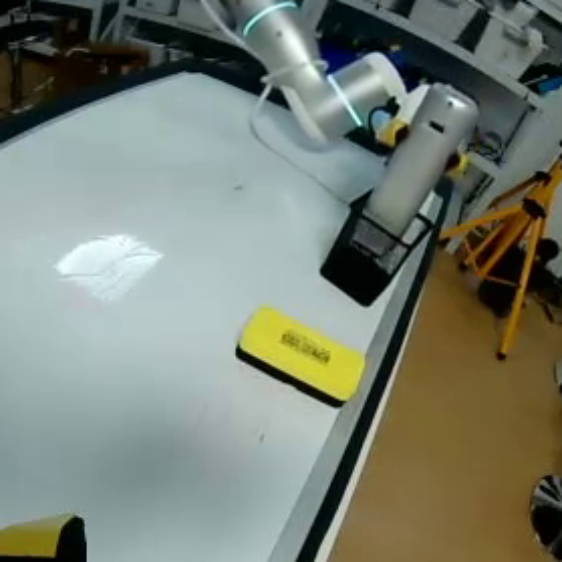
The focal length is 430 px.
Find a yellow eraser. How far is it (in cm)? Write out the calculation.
Location: (289, 351)
Edges: (244, 328), (358, 385)
Size in pixels = sqrt((358 - 244)**2 + (385 - 328)**2) = 127 px
Real size ~ 11.1 cm
Distance from the camera = focal length * real size / size in pixels = 430 * 11.1 / 127 = 37.6 cm
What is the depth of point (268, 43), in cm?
48.9
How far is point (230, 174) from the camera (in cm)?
54.0
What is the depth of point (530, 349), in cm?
198.2
